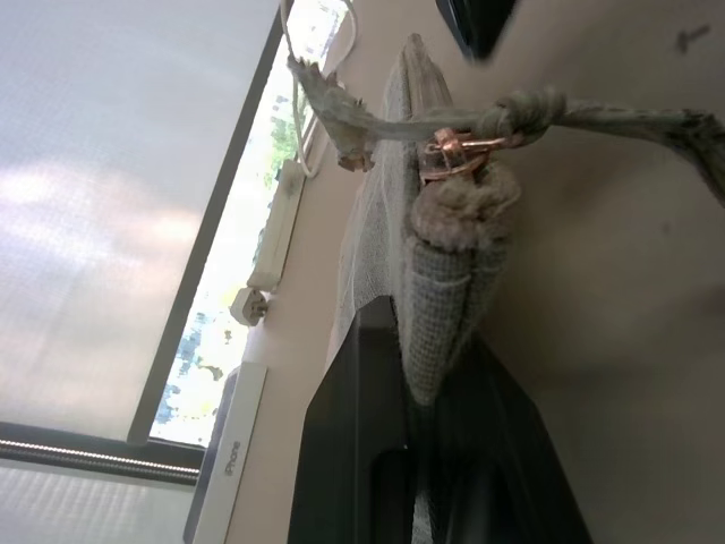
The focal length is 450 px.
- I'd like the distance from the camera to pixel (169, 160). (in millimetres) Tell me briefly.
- The picture puts pixel (169, 160) at a depth of 828 mm.
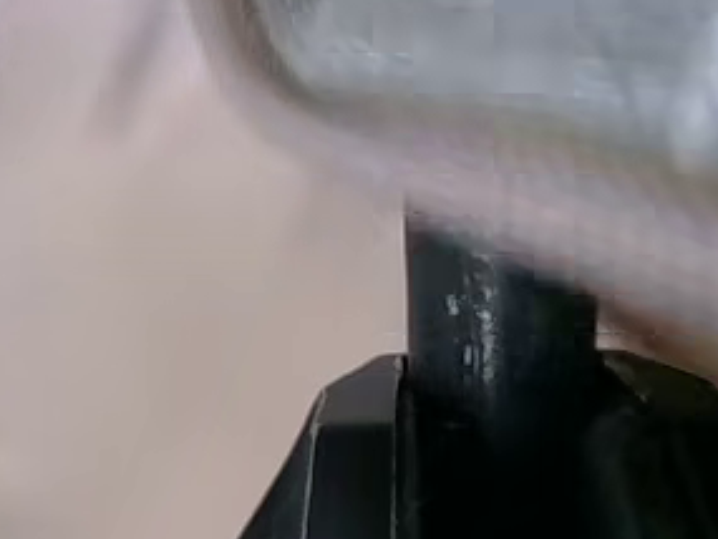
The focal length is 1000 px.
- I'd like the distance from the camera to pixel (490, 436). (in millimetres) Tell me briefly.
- The picture puts pixel (490, 436) at a depth of 81 mm.
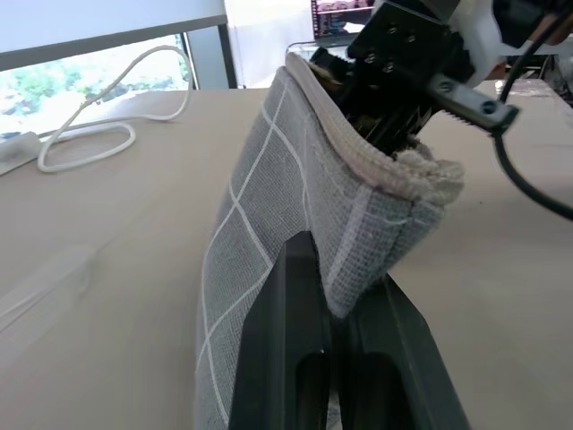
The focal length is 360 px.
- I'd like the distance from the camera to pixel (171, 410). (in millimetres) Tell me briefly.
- The picture puts pixel (171, 410) at a depth of 148 mm.
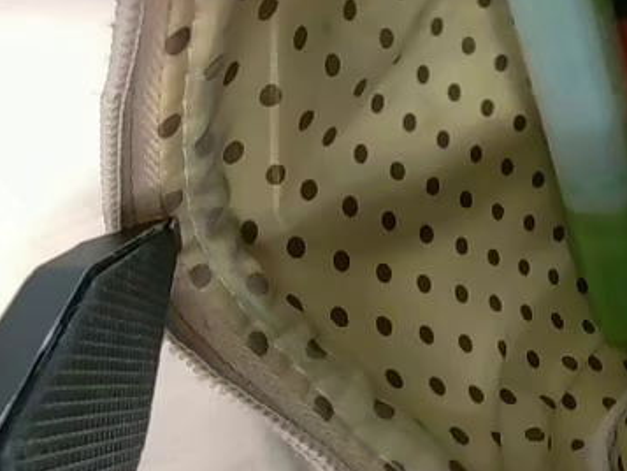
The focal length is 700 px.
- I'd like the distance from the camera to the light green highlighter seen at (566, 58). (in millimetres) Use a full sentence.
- The picture puts the light green highlighter seen at (566, 58) at a depth of 124 mm.
